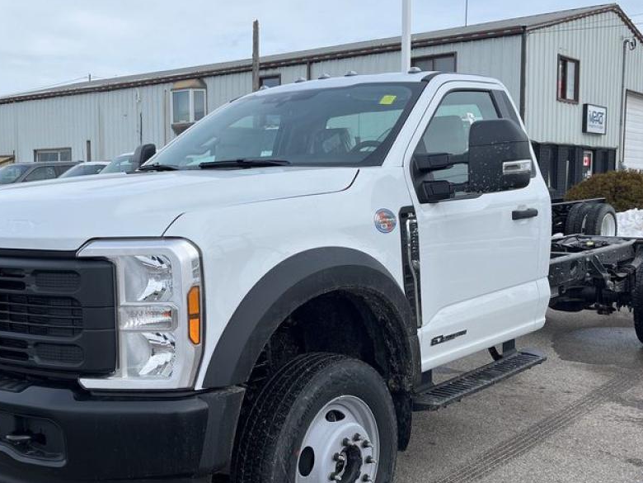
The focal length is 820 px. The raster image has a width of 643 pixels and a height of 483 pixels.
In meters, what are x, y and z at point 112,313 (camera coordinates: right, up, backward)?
(-0.68, -0.24, -2.69)

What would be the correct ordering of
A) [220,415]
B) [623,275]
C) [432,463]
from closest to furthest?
[220,415], [432,463], [623,275]

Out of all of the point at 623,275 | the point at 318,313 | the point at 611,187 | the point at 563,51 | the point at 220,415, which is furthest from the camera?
the point at 563,51

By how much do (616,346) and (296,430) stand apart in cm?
523

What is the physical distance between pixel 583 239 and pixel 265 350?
4723 millimetres

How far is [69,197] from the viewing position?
292 cm

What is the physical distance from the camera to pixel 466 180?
4.25 meters

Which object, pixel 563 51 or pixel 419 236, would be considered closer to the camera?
pixel 419 236

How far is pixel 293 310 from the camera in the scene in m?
3.08

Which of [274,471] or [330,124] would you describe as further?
[330,124]

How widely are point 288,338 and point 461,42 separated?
22.6m

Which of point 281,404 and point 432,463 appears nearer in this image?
point 281,404

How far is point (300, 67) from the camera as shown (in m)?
29.0

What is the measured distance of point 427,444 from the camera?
4.73 m

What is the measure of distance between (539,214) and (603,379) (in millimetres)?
2039

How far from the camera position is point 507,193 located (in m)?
4.55

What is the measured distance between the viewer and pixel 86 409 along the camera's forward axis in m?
2.66

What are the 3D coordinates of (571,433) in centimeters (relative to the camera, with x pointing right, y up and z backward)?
(151, -116, -496)

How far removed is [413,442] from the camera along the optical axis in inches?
187

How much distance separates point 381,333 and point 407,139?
0.95 metres

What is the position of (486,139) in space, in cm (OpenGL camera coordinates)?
(76, 47, -381)

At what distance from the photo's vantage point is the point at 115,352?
2.69 metres

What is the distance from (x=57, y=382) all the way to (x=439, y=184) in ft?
6.40
